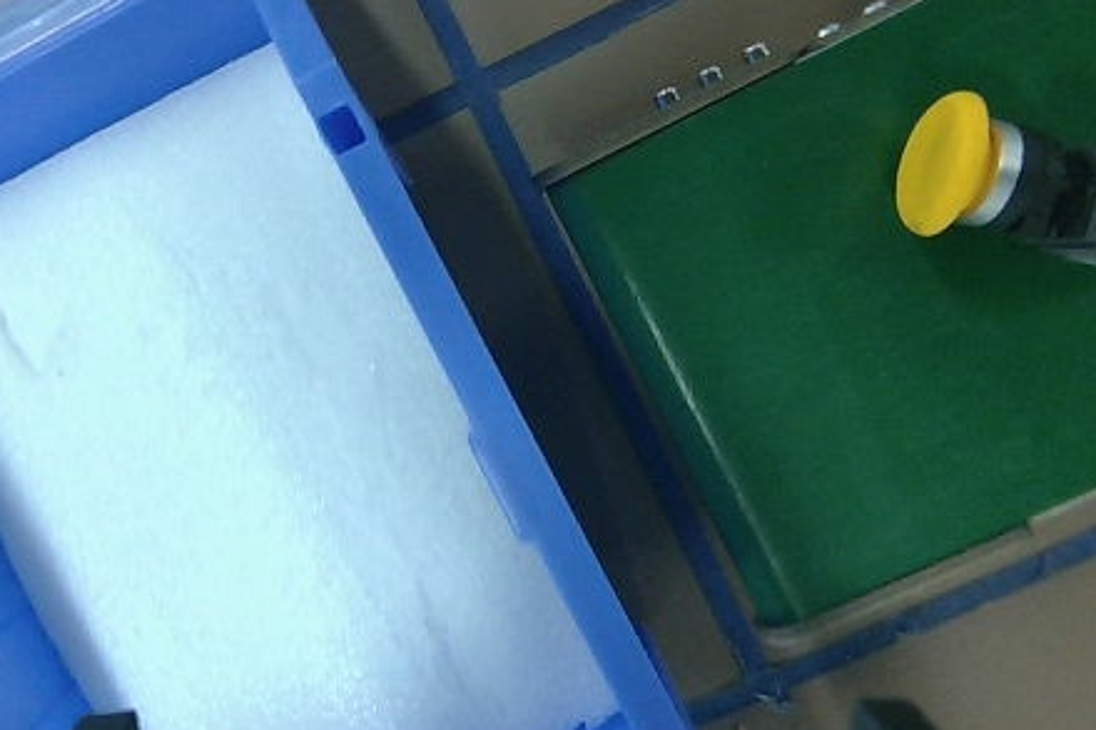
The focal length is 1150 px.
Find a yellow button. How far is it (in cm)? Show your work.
Location: (950, 155)
Edge pixels: (947, 95), (947, 225)
Size in the image = 225 - 95 = 130 px
Real size ≈ 3.6 cm
Distance = focal length * real size / size in the image = 1150 * 3.6 / 130 = 31.8 cm
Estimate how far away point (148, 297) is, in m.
0.392
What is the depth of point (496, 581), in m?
0.388
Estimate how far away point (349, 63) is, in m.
0.414
